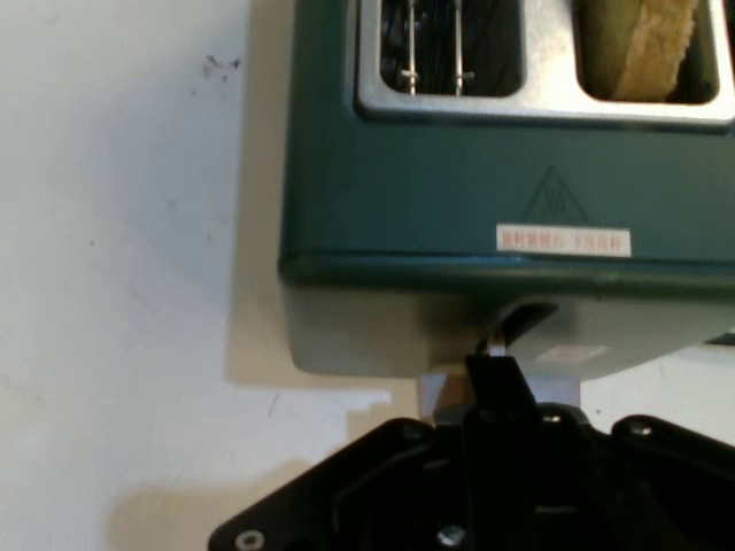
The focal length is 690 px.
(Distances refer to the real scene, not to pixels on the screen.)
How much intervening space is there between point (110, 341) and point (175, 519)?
8.2 centimetres

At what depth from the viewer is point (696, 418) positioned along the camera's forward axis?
310mm

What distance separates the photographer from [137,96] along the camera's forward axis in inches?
13.46

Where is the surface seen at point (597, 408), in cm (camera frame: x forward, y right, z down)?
(30.8, 10.1, 5.9)

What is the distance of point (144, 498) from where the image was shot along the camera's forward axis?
0.290m

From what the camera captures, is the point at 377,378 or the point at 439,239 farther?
the point at 377,378

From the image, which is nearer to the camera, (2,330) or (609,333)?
(609,333)

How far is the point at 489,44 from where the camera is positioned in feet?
0.671

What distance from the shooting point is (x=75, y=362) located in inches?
12.01

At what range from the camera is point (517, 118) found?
6.55 inches

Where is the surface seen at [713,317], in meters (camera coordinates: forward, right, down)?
(0.177, 0.087, 0.011)

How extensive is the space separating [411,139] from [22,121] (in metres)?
0.248

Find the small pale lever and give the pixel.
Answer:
(556, 392)

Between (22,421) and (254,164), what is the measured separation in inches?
5.99

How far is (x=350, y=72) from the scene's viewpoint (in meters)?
0.171

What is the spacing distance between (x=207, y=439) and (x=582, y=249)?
0.647 feet

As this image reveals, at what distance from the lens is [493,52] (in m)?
0.199

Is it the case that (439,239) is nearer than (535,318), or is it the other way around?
(439,239)
